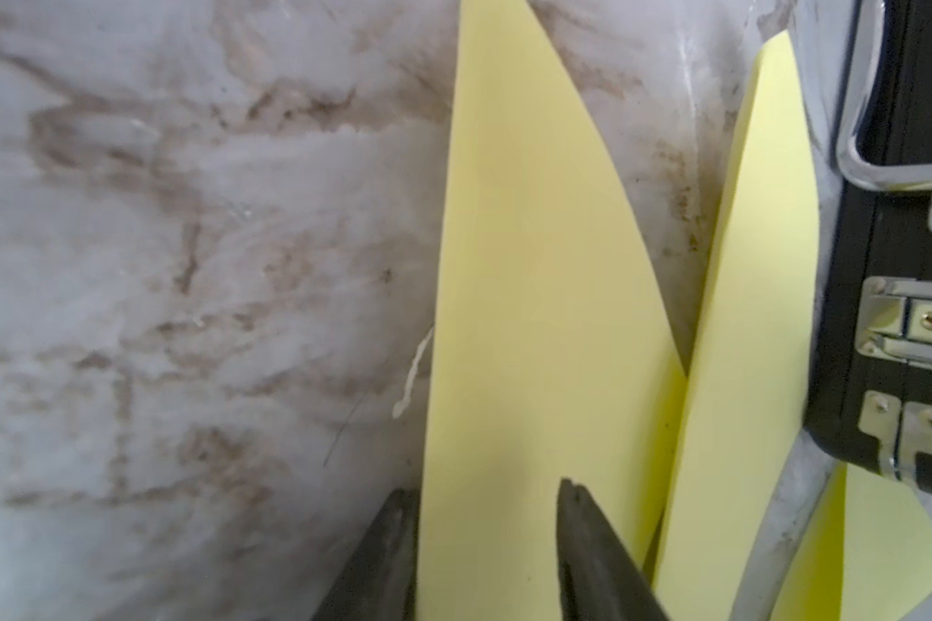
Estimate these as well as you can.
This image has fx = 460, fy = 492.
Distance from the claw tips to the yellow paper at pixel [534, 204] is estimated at 6 centimeters.
